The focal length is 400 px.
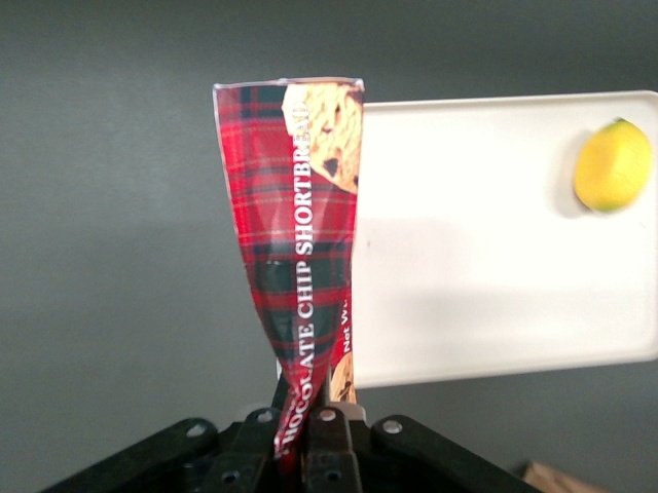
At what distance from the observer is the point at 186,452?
100 mm

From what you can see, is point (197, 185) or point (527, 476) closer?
point (197, 185)

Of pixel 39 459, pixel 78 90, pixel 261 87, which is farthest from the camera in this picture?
pixel 39 459

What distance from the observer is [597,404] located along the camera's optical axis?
41.9 centimetres

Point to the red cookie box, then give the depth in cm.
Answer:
(298,266), 9.9 cm

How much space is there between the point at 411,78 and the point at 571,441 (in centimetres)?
40.9

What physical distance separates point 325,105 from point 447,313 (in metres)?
0.336

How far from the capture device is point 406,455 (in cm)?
9.7

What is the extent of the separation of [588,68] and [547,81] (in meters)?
0.044

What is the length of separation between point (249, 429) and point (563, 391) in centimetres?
41.7

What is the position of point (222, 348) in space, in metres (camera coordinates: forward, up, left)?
(0.385, -0.094, 0.106)

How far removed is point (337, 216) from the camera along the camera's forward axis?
0.102 metres

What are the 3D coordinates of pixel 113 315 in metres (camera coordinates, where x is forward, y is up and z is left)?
(0.375, -0.061, 0.207)

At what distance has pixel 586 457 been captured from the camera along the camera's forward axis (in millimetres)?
423

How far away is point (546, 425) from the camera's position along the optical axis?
1.368 ft

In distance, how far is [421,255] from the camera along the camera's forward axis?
0.390 metres

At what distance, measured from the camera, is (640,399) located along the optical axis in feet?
1.386

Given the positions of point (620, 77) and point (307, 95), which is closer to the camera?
point (307, 95)
